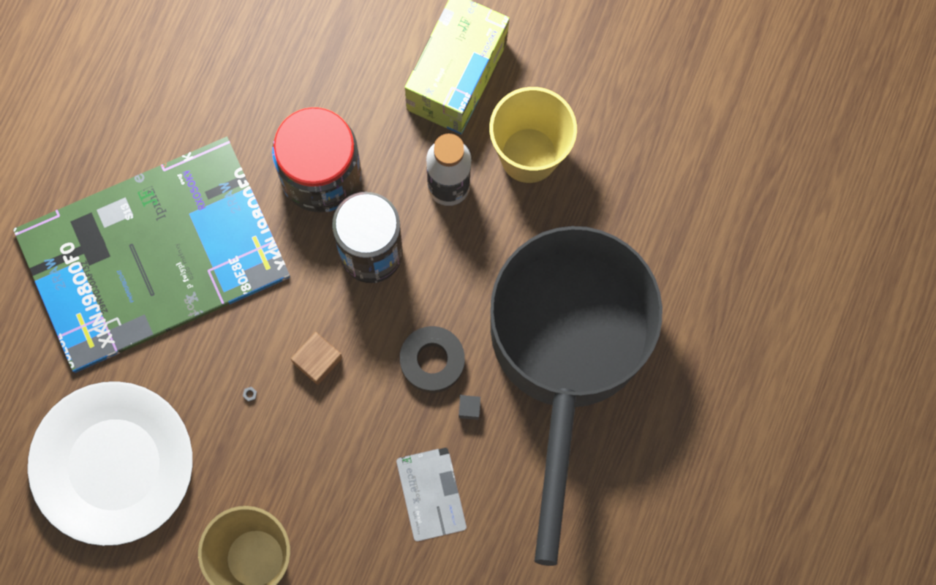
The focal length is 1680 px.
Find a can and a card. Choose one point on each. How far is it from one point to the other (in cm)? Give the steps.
Can: at (368, 237), depth ≈ 164.4 cm
Card: at (431, 493), depth ≈ 171.1 cm
Difference across the image ≈ 26.5 cm
Depth difference = 171.1 - 164.4 = 6.7 cm
Straight-line distance = sqrt(difference across the image^2 + depth difference^2) = sqrt(26.5^2 + 6.7^2) = 27.3 cm
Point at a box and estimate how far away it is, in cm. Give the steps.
Pixel: (456, 63)
Edge pixels: (425, 47), (488, 79)
Size in the image = sqrt((488 - 425)^2 + (79 - 47)^2) = 71 px
Real size ≈ 7.5 cm
Distance from the camera = focal length * real size / size in the image = 1680 * 7.5 / 71 = 177.5 cm
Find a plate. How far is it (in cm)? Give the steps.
Pixel: (110, 463)
Edge pixels: (28, 463), (191, 463)
Size in the image = 191 - 28 = 163 px
Real size ≈ 16.4 cm
Distance from the camera = focal length * real size / size in the image = 1680 * 16.4 / 163 = 169.0 cm
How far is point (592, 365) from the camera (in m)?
1.739
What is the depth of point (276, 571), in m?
1.689
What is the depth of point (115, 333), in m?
1.732
